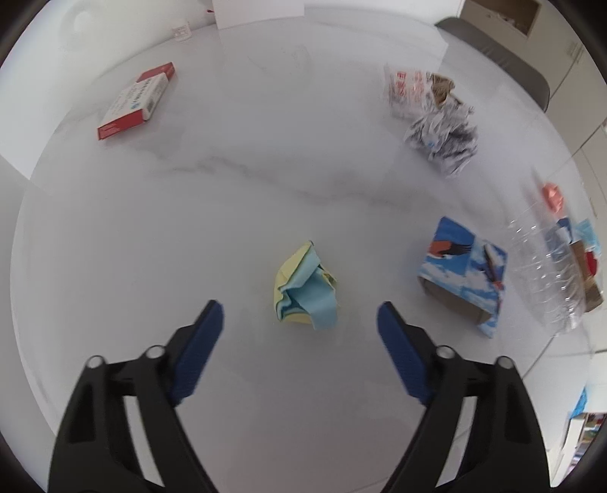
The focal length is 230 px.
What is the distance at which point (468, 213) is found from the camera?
0.529 ft

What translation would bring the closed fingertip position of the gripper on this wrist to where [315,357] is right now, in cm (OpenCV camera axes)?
(1.0, 3.3, 0.0)

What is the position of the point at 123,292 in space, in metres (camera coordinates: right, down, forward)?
(-0.136, 0.036, 0.141)

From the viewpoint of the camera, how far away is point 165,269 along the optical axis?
0.484 feet

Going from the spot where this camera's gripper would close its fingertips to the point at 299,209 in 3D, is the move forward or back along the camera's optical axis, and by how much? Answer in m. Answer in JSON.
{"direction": "forward", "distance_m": 0.031}

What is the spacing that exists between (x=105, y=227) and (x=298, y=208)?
176mm

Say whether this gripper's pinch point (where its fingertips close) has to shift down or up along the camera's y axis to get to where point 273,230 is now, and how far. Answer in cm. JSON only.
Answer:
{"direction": "up", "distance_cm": 4.5}

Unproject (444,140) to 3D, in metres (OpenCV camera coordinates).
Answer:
(0.116, -0.084, 0.148)

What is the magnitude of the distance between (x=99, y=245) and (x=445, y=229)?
0.905 feet

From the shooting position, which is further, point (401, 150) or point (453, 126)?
point (401, 150)

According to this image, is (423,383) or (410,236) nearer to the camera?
(423,383)

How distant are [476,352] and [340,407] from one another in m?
0.110

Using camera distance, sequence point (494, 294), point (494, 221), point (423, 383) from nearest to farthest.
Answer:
point (423, 383), point (494, 294), point (494, 221)

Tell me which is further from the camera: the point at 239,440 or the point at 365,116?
the point at 365,116

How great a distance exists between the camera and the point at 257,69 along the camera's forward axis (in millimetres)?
225

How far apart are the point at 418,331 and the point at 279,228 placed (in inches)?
4.20

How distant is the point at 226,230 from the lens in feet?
0.513

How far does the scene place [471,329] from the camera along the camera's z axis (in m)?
0.132

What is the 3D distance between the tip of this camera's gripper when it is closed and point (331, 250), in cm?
4.4

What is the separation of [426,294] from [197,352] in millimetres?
142

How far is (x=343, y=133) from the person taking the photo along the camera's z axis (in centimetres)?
18.5

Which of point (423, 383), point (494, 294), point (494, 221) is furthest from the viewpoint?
point (494, 221)

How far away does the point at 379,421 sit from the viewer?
11.5 cm

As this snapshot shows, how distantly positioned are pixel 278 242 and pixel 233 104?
156 millimetres

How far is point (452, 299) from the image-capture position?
132 mm

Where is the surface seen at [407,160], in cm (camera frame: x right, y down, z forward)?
(9.3, -7.2, 17.7)

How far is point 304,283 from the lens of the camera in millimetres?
124
